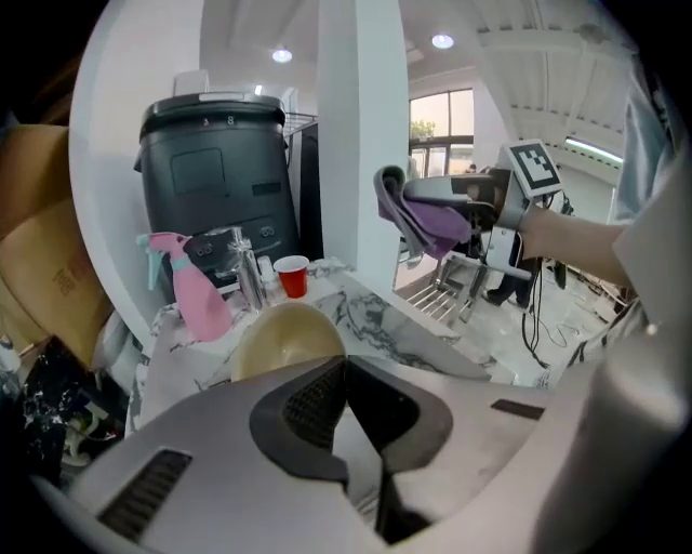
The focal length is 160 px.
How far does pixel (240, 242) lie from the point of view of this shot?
24.4 cm
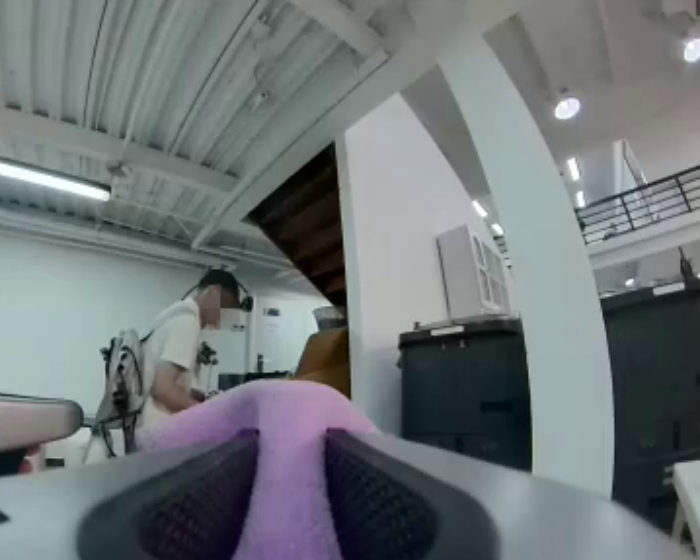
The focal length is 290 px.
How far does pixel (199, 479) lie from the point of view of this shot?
6.4 cm
